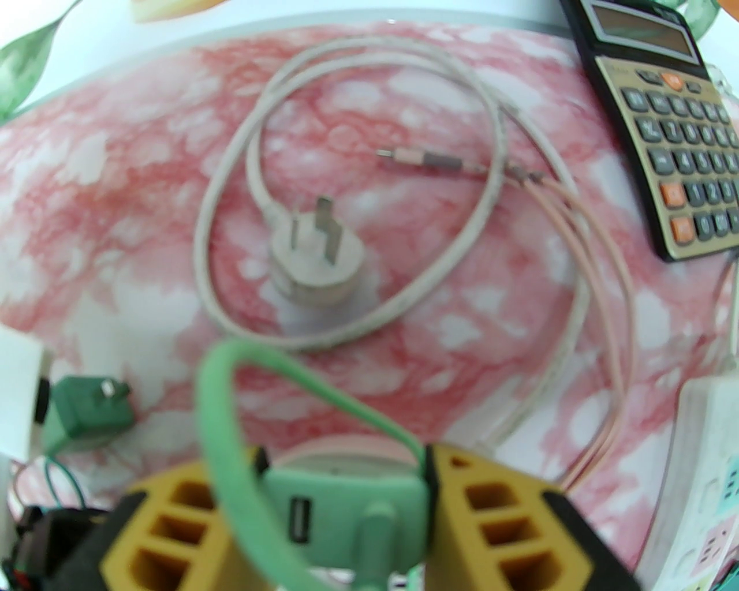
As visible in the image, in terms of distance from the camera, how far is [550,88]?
176mm

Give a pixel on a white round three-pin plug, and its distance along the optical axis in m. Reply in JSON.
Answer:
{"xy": [318, 264], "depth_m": 0.142}

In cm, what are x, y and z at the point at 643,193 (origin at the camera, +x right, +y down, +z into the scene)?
(15.3, -4.5, 14.7)

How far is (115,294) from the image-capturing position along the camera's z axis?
0.575 ft

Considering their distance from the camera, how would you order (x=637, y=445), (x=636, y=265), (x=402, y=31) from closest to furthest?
(x=637, y=445) < (x=636, y=265) < (x=402, y=31)

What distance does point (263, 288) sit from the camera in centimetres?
16.6

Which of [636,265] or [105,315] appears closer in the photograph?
[636,265]

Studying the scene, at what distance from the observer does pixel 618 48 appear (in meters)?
0.15

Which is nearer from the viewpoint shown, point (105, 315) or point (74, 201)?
point (105, 315)

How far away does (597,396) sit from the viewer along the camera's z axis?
0.14m

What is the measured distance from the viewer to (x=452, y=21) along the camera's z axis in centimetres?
19.4

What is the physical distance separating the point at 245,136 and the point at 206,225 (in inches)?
2.06

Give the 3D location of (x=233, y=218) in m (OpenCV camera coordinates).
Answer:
(-0.053, -0.029, 0.176)

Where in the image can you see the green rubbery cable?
[208,414]

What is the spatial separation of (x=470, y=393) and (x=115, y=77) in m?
0.31

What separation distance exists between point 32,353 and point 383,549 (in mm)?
106

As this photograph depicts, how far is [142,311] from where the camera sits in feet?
0.56

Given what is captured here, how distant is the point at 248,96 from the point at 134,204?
0.09 m

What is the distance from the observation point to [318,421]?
0.15 meters
